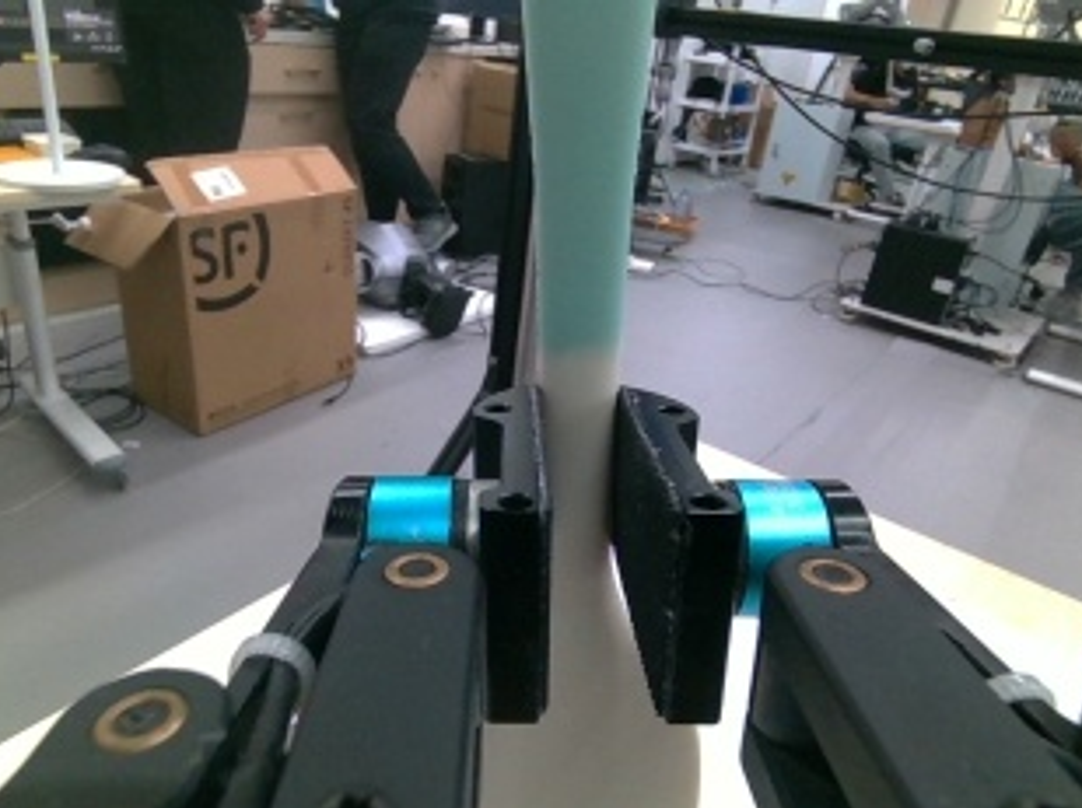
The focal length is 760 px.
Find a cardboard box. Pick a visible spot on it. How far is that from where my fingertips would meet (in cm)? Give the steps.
Where the fingertips would meet: at (569, 470), depth ≈ 11.4 cm
Cardboard box: at (229, 243), depth ≈ 169.8 cm
Forward = object depth − fingertip depth = 169.8 − 11.4 = 158.4 cm
Right of the fingertips ≈ -62.6 cm
Down from the fingertips ≈ -40.4 cm
Total distance = √(forward² + right² + down²) = √(158.4² + (-62.6)² + (-40.4)²) = 175.0 cm
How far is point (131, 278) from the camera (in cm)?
176.6
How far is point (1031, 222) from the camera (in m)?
2.946
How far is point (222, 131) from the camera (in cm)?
215.2
